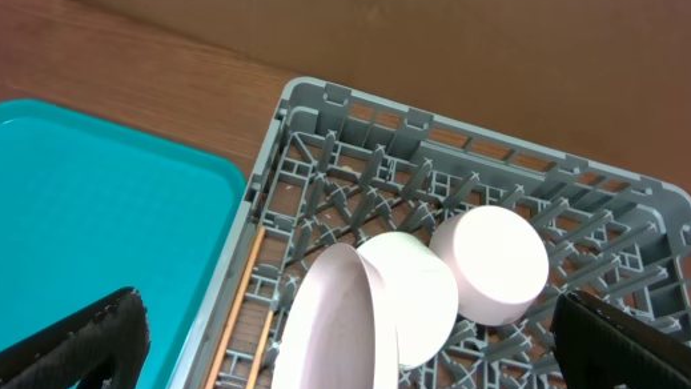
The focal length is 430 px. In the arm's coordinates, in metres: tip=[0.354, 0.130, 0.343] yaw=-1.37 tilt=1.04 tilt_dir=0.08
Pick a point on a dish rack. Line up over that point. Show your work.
Dish rack: at (373, 168)
Spot straight below the gripper: below the picture
Offset right in the picture ≈ 0.089 m
Offset up in the picture ≈ 0.235 m
Picture right, in the arm's axes = (cos(yaw), sin(yaw)) = (cos(-1.37), sin(-1.37)) = (0.199, -0.980)
Picture up, in the arm's axes = (-sin(yaw), cos(yaw)) = (0.980, 0.199)
Move = offset right × picture right + offset up × picture up = 0.089 × (0.199, -0.980) + 0.235 × (0.980, 0.199) = (0.248, -0.040) m
Target = tip + move = (0.354, 0.130) + (0.248, -0.040) = (0.602, 0.090) m
Distance to move = √(0.248² + (-0.040)²) = 0.251 m
Lined up already (within 0.02 m)? 0.251 ≥ 0.02, so no
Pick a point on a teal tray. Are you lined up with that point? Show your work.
Teal tray: at (83, 209)
Spot straight below the gripper: below the picture
Offset right in the picture ≈ -0.208 m
Offset up in the picture ≈ 0.173 m
Picture right, in the arm's axes = (cos(yaw), sin(yaw)) = (cos(-1.37), sin(-1.37)) = (0.199, -0.980)
Picture up, in the arm's axes = (-sin(yaw), cos(yaw)) = (0.980, 0.199)
Move = offset right × picture right + offset up × picture up = -0.208 × (0.199, -0.980) + 0.173 × (0.980, 0.199) = (0.128, 0.238) m
Target = tip + move = (0.354, 0.130) + (0.128, 0.238) = (0.482, 0.368) m
Distance to move = √(0.128² + 0.238²) = 0.270 m
Lined up (within 0.02 m)? 0.270 ≥ 0.02, so no
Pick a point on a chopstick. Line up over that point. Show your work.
Chopstick: at (261, 235)
Spot straight below the gripper: below the picture
Offset right in the picture ≈ -0.025 m
Offset up in the picture ≈ 0.155 m
Picture right, in the arm's axes = (cos(yaw), sin(yaw)) = (cos(-1.37), sin(-1.37)) = (0.199, -0.980)
Picture up, in the arm's axes = (-sin(yaw), cos(yaw)) = (0.980, 0.199)
Move = offset right × picture right + offset up × picture up = -0.025 × (0.199, -0.980) + 0.155 × (0.980, 0.199) = (0.147, 0.055) m
Target = tip + move = (0.354, 0.130) + (0.147, 0.055) = (0.501, 0.185) m
Distance to move = √(0.147² + 0.055²) = 0.157 m
Lined up already (within 0.02 m)? 0.157 ≥ 0.02, so no
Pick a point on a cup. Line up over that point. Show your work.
Cup: at (485, 243)
Spot straight below the gripper: below the picture
Offset right in the picture ≈ 0.183 m
Offset up in the picture ≈ 0.136 m
Picture right, in the arm's axes = (cos(yaw), sin(yaw)) = (cos(-1.37), sin(-1.37)) = (0.199, -0.980)
Picture up, in the arm's axes = (-sin(yaw), cos(yaw)) = (0.980, 0.199)
Move = offset right × picture right + offset up × picture up = 0.183 × (0.199, -0.980) + 0.136 × (0.980, 0.199) = (0.170, -0.152) m
Target = tip + move = (0.354, 0.130) + (0.170, -0.152) = (0.524, -0.022) m
Distance to move = √(0.170² + (-0.152)²) = 0.228 m
Lined up already (within 0.02 m)? 0.228 ≥ 0.02, so no
